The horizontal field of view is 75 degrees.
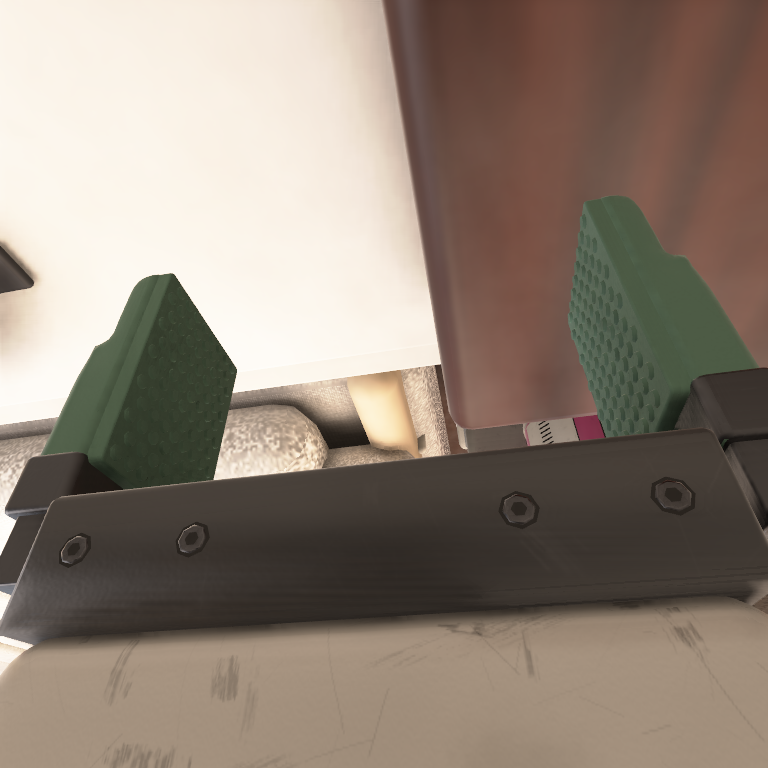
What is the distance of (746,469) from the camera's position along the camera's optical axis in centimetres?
6.7

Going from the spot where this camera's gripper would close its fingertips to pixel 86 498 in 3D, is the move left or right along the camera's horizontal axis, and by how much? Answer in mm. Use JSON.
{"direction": "left", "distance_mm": 44}

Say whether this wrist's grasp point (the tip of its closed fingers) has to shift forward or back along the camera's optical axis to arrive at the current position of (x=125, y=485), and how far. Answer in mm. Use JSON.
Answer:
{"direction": "back", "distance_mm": 32}

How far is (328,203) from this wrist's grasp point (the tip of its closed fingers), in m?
0.212

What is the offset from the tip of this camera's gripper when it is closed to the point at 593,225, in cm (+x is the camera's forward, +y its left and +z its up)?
(-2.6, -4.3, 1.0)

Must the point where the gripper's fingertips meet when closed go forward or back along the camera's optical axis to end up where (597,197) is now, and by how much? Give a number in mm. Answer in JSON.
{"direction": "forward", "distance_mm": 44}

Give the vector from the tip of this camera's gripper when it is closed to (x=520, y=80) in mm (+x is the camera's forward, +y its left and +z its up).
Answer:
(15, -40, 65)

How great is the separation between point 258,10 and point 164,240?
6.09 inches

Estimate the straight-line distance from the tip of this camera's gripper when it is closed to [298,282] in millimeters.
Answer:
251

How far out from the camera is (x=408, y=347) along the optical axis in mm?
425

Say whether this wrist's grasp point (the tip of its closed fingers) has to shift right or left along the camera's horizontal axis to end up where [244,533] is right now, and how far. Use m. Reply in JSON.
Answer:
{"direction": "left", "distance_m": 0.018}

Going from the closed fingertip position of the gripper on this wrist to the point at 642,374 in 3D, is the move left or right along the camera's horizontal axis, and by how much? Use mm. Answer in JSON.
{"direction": "right", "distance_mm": 45}

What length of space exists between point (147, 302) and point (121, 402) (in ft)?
0.094

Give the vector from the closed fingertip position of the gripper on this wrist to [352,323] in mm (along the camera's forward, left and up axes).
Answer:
(271, 25, 26)

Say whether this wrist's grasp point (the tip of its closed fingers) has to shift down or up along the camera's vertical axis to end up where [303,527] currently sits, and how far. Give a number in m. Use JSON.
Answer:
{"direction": "down", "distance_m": 0.041}

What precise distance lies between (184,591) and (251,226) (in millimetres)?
302

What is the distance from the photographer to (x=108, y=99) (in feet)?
0.878

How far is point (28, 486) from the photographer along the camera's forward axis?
0.283ft

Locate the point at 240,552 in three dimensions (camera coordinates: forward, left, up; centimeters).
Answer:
(6.6, 1.9, -2.2)

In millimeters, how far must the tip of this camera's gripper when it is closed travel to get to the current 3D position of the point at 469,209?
68
